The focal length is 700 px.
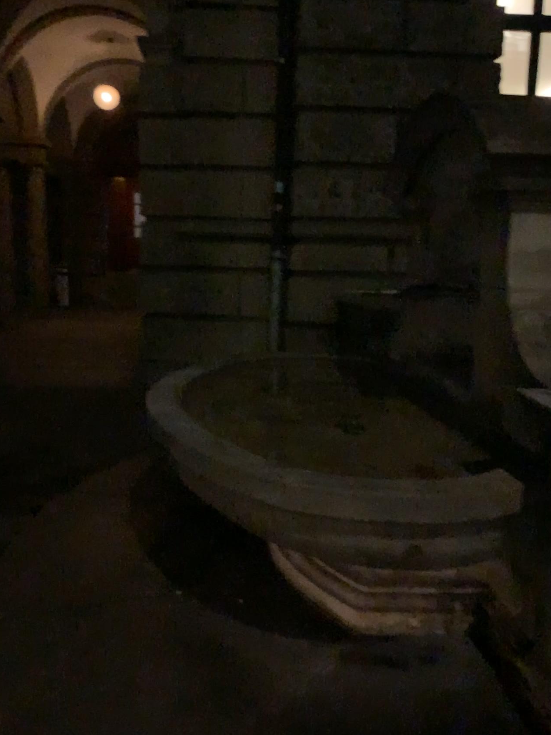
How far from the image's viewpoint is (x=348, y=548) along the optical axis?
2249mm

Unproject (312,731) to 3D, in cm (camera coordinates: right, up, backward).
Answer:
(12, -114, -221)

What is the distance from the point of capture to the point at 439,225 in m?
3.80

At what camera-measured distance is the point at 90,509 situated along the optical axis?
396cm

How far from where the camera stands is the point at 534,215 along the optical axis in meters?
2.71

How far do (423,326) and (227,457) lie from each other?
2.00 metres

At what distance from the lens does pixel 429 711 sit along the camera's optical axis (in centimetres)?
231

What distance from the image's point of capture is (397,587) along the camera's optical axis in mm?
2850

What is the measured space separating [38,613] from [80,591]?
0.23 metres

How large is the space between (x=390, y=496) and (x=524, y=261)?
123cm

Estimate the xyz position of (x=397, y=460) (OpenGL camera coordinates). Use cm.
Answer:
(73, -56, -421)

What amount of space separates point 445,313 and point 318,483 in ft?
5.86

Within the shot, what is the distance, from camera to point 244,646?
8.70 feet

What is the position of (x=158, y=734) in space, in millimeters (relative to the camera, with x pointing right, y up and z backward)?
(-360, -1135, -2177)

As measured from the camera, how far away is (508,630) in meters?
2.69

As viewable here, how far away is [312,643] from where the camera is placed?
8.81 ft

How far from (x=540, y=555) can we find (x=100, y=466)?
3149mm
